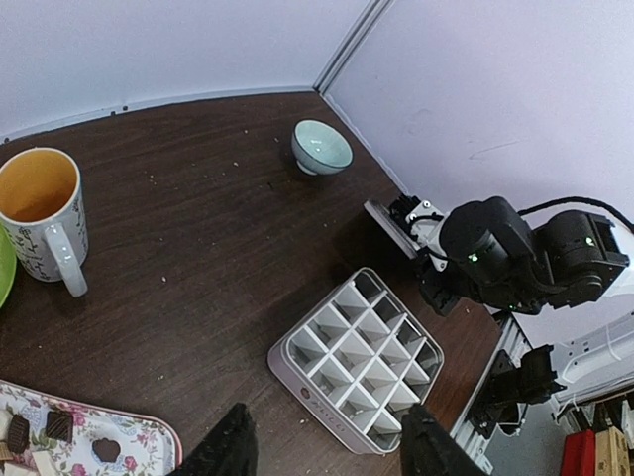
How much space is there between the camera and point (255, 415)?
1.088ft

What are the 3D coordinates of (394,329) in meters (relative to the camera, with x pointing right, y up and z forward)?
(0.090, -0.106, 0.420)

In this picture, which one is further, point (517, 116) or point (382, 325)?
point (517, 116)

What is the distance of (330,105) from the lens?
74.2 centimetres

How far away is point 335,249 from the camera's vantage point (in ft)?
1.69

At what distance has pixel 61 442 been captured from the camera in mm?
207

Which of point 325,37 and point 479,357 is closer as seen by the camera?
point 479,357

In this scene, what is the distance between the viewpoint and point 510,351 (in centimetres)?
62.5

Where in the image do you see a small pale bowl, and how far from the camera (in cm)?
(322,147), 58.2 cm

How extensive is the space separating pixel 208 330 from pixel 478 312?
0.53m

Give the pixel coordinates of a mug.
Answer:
(45, 213)

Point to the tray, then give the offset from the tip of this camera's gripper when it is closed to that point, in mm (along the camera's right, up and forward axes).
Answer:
[359,362], offset (40, -86, 295)

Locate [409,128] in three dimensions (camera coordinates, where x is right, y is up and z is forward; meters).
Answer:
(0.189, 0.267, 0.700)

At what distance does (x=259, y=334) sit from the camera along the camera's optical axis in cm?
38.4

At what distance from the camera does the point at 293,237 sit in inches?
19.14

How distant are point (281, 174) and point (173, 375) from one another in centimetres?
35.6

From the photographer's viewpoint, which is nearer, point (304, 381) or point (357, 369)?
point (304, 381)

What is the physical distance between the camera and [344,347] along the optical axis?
38.3cm

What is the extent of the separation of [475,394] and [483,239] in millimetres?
398

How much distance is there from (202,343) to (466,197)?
0.59 meters
